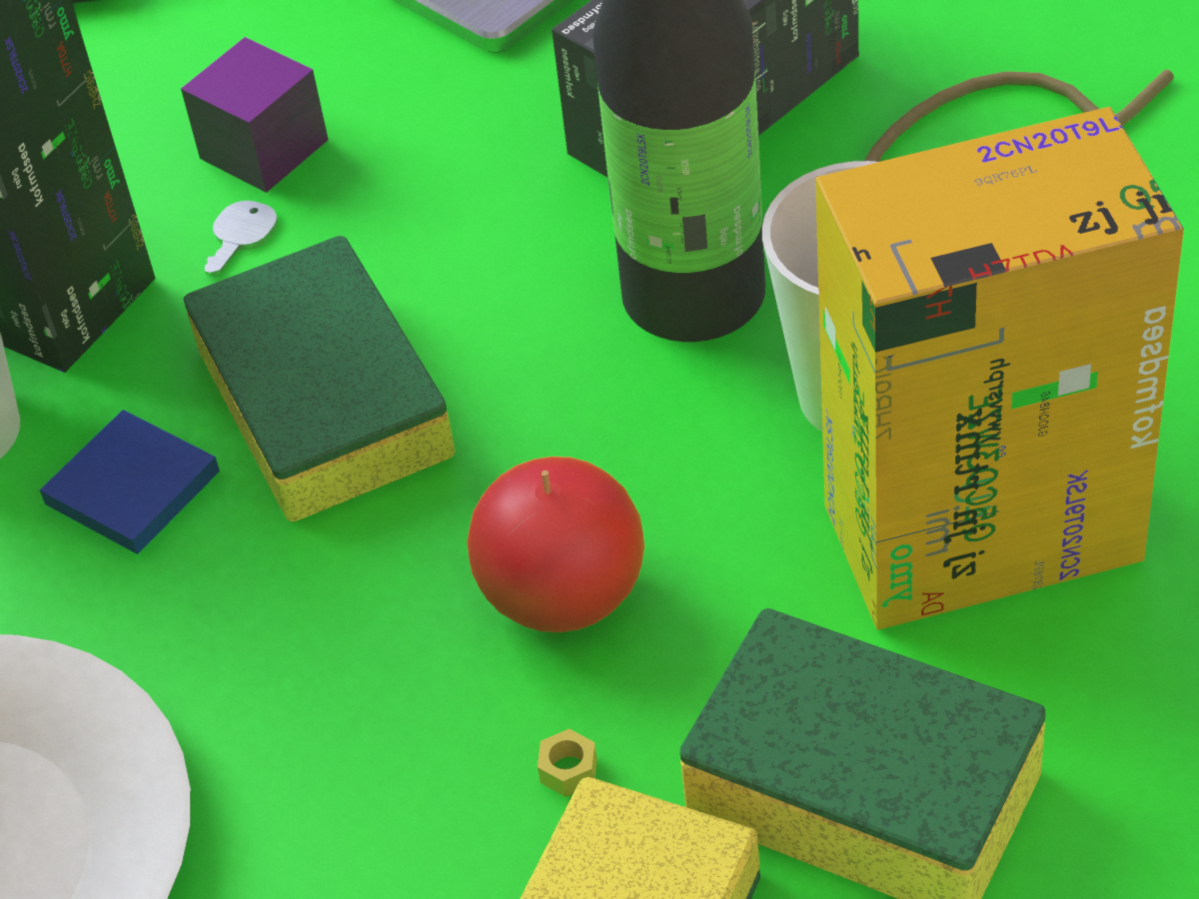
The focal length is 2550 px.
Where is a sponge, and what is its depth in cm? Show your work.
Location: (319, 378)
Endpoints: (235, 419), (402, 332)
Span in pixels = sqrt((402 - 235)**2 + (419 - 332)**2) = 188 px
Physical span ~ 7.4 cm
Depth = focal length * physical span / span in pixels = 2550 * 7.4 / 188 = 100.4 cm
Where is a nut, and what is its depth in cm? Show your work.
Location: (563, 749)
Endpoints: (563, 795), (570, 730)
Span in pixels = sqrt((570 - 563)**2 + (795 - 730)**2) = 65 px
Physical span ~ 2.3 cm
Depth = focal length * physical span / span in pixels = 2550 * 2.3 / 65 = 90.2 cm
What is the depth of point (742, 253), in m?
1.01
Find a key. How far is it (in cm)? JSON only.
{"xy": [240, 232], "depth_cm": 110.1}
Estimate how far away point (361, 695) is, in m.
0.94
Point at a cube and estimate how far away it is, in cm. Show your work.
Location: (255, 114)
Endpoints: (213, 63), (299, 164)
Span in pixels = sqrt((299 - 213)**2 + (164 - 63)**2) = 133 px
Physical span ~ 5.7 cm
Depth = focal length * physical span / span in pixels = 2550 * 5.7 / 133 = 109.3 cm
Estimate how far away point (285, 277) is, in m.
1.04
